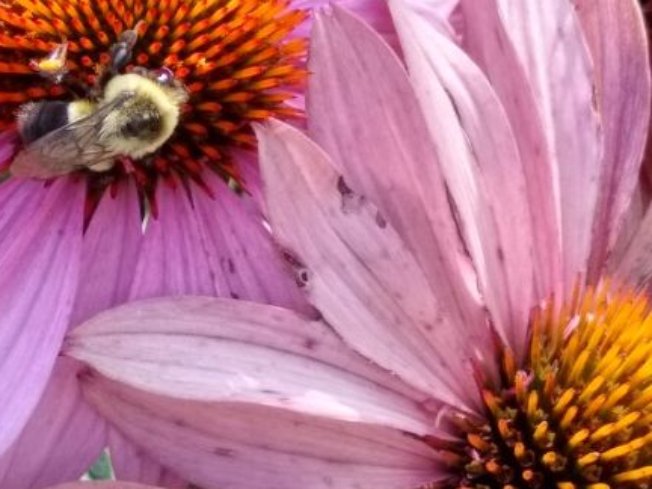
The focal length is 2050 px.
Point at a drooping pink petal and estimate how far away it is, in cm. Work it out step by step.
Pixel: (246, 359)
Edges: (74, 329), (424, 399)
Size in pixels = sqrt((424 - 74)^2 + (399 - 329)^2) = 357 px
Actual size ≈ 3.0 cm
Depth = focal length * actual size / size in pixels = 2050 * 3.0 / 357 = 17.2 cm
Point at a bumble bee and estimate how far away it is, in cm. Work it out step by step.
Pixel: (100, 121)
Edges: (11, 165), (183, 85)
Size in pixels = sqrt((183 - 11)^2 + (165 - 85)^2) = 190 px
Actual size ≈ 1.6 cm
Depth = focal length * actual size / size in pixels = 2050 * 1.6 / 190 = 17.3 cm
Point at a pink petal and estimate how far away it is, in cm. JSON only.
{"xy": [476, 169], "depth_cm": 17.9}
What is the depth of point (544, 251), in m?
0.18
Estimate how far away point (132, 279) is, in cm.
18.0
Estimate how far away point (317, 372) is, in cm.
17.1
